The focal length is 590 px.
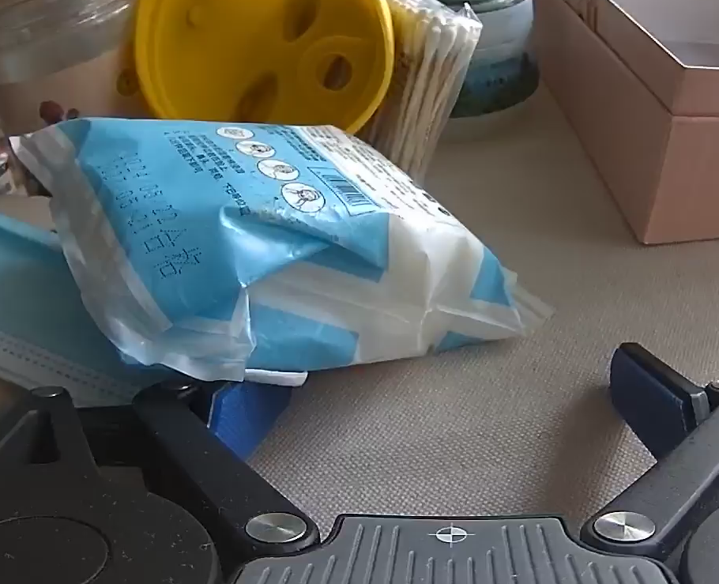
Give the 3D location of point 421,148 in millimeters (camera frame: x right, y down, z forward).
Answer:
(21, -50, 202)

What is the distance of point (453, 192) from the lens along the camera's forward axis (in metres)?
0.224

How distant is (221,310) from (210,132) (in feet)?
0.143

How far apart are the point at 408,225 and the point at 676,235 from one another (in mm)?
113

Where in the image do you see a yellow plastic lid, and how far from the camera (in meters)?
(265, 15), 0.208 meters

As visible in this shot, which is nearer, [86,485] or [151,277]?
[86,485]

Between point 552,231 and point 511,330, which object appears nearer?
point 511,330

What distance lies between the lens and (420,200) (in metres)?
0.141

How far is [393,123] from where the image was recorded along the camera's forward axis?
0.632 feet

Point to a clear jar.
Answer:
(51, 30)

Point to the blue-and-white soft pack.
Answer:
(258, 235)

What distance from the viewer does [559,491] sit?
0.133 meters

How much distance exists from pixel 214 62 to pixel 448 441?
157 mm

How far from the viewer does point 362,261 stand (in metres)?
0.132

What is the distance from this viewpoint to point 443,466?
0.470 ft

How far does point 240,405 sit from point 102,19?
0.133 m

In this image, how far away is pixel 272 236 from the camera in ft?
0.366

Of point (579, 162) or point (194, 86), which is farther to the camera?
point (579, 162)

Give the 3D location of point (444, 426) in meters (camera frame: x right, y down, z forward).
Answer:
(0.021, 0.035, 0.152)

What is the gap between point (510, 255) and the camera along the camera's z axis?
0.195 metres
